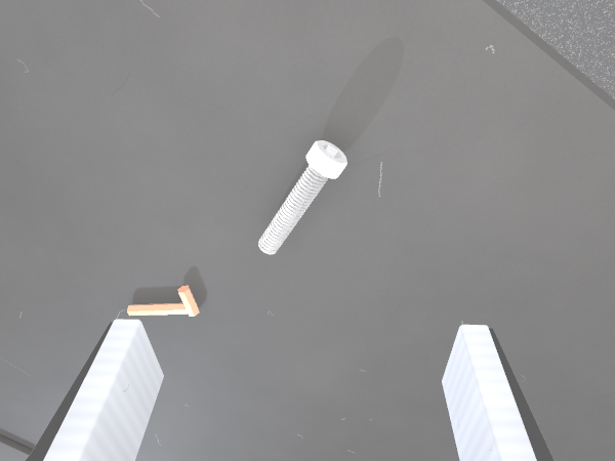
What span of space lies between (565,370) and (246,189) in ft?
0.491

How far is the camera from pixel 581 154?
124 mm

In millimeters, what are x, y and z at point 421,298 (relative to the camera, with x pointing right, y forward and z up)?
(45, 165, -27)

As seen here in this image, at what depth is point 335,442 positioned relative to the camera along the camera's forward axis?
9.04 inches

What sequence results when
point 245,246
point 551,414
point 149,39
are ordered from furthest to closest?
point 551,414, point 245,246, point 149,39

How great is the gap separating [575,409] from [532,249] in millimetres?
92

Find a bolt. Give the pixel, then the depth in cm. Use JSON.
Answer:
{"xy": [303, 193], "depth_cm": 13.7}

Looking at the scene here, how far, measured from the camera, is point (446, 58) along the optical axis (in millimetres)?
117

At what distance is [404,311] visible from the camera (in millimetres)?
170

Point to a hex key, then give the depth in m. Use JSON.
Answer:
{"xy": [168, 307], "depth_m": 0.188}

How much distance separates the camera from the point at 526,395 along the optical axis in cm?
18.4

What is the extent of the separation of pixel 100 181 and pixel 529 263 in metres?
0.161

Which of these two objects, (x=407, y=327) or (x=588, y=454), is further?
(x=588, y=454)

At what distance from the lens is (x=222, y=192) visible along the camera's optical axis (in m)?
0.154

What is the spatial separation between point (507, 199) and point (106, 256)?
0.161 meters

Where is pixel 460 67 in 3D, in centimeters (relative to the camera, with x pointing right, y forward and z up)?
(4.3, 11.8, 4.6)

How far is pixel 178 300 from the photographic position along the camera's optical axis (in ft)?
0.623

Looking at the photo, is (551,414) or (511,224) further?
(551,414)

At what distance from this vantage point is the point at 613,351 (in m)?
0.162
